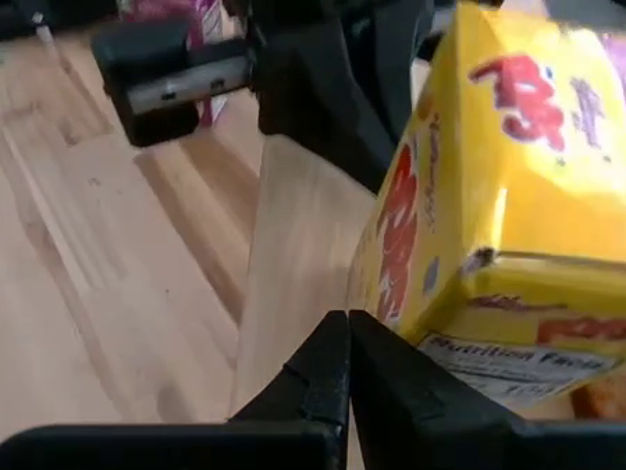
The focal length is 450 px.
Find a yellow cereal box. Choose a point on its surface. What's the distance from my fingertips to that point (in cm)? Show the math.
Where the fingertips would meet: pixel (353, 328), depth ≈ 10.9 cm
Yellow cereal box: pixel (537, 270), depth ≈ 7.5 cm
Ahead = object depth - fingertip depth = 7.5 - 10.9 = -3.4 cm
Right of the fingertips ≈ 2.7 cm
Down from the fingertips ≈ -1.5 cm
Distance = sqrt(ahead^2 + right^2 + down^2) = sqrt((-3.4)^2 + 2.7^2 + (-1.5)^2) = 4.6 cm
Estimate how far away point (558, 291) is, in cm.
7.6
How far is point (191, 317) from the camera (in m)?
0.339
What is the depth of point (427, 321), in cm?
9.2
